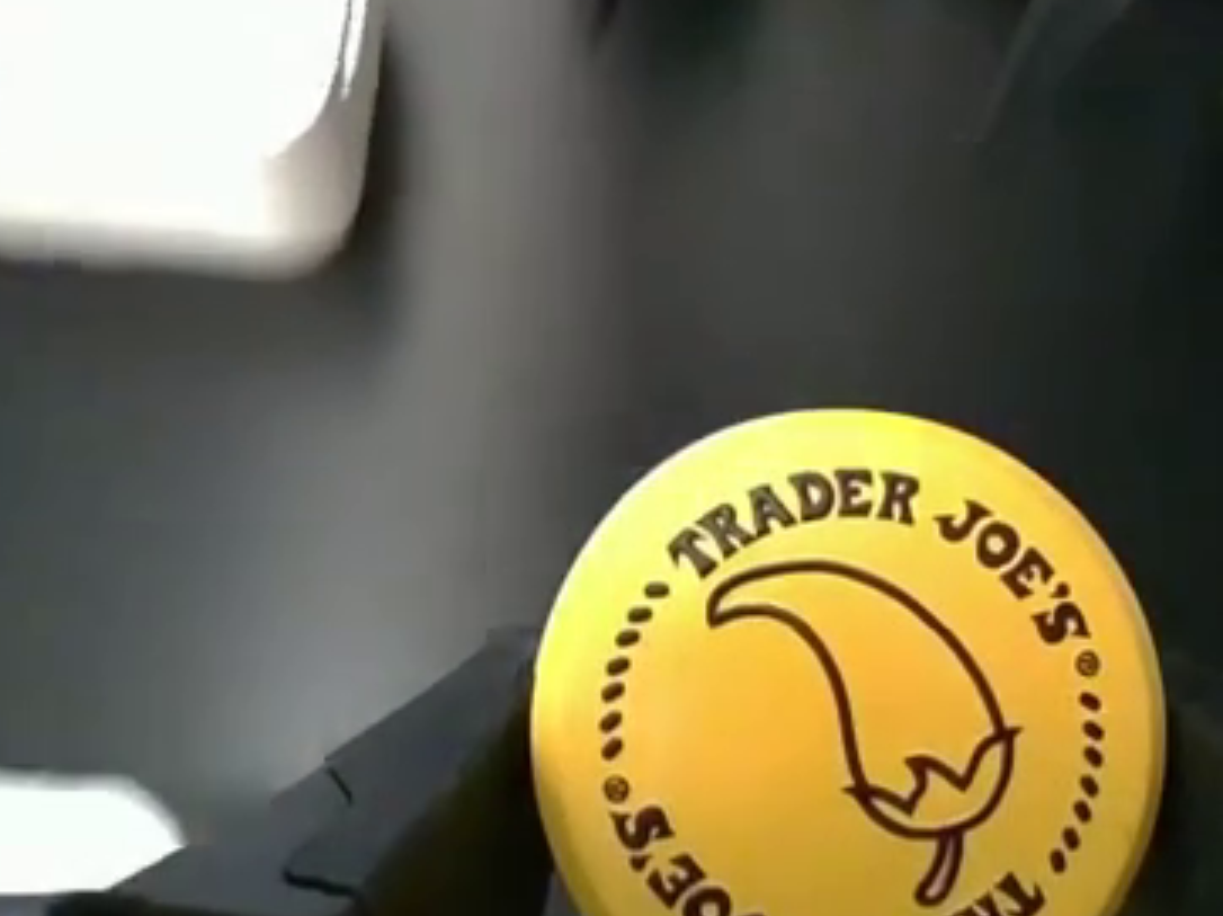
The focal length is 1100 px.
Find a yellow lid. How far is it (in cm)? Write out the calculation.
Position in the image: (849, 701)
Edge pixels: (535, 736), (1160, 736)
Apparent size = 1160 - 535 = 625 px
Physical size ≈ 4.7 cm
Distance from the camera = focal length × physical size / apparent size = 1100 × 4.7 / 625 = 8.3 cm
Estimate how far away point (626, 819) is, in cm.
8.0
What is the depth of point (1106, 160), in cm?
44.0
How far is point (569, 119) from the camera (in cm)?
40.8
